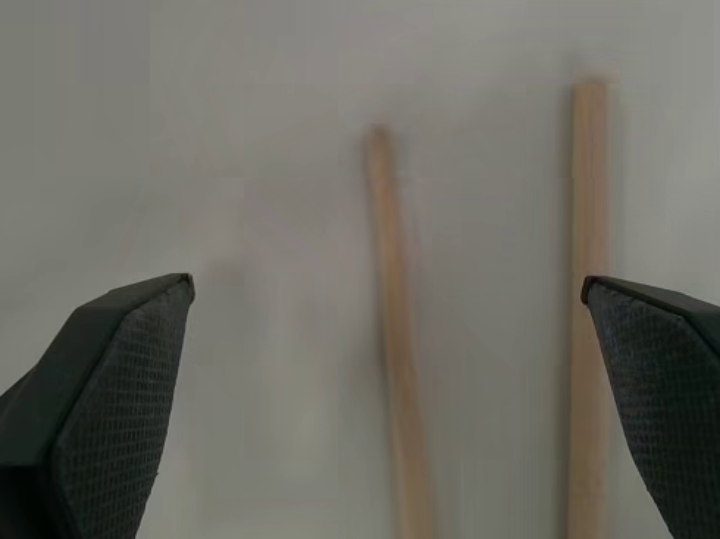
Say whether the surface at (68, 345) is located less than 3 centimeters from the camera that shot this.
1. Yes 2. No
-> 2
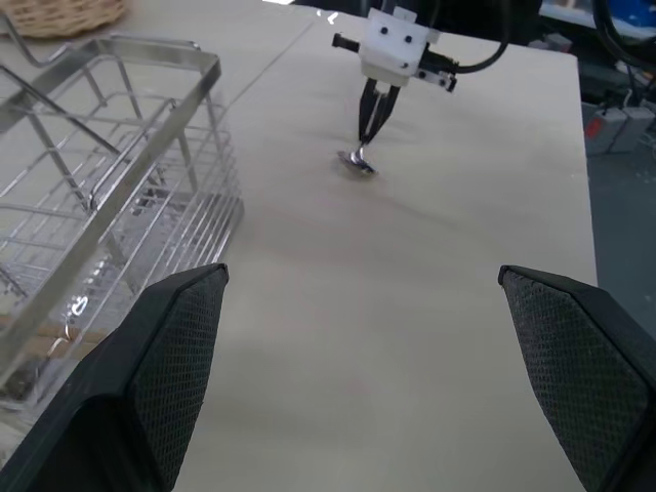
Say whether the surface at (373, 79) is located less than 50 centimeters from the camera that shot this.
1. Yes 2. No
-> 1
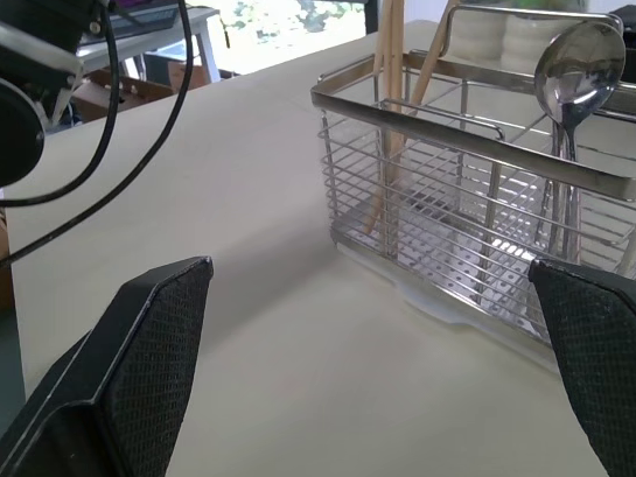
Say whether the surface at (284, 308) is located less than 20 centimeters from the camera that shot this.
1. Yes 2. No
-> 2
